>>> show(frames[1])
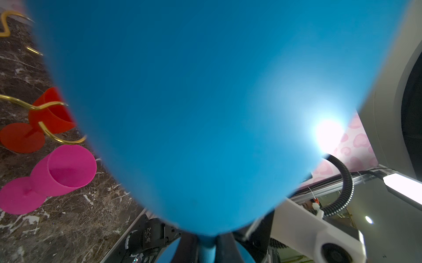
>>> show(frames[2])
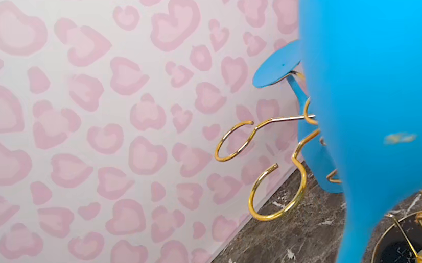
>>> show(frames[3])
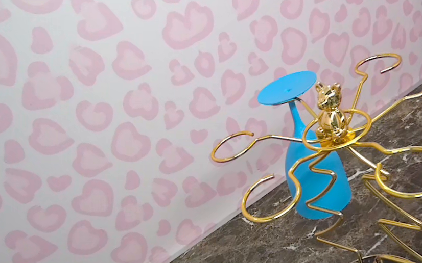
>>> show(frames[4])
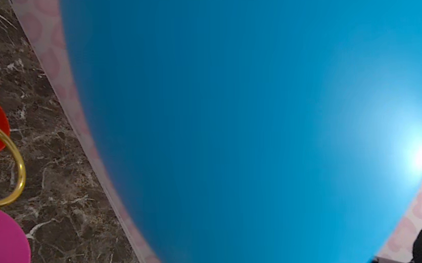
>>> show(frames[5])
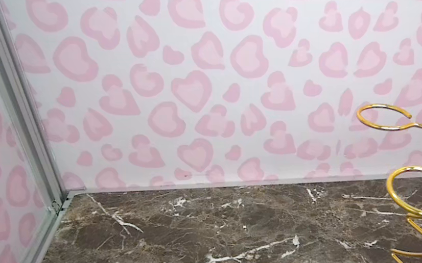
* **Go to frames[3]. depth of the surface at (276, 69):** 75 cm
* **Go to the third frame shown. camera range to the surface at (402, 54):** 86 cm
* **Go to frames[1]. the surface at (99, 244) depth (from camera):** 42 cm
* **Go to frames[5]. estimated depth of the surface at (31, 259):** 61 cm
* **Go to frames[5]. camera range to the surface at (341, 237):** 57 cm
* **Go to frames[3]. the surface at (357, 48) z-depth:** 81 cm
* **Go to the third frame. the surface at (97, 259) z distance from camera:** 71 cm
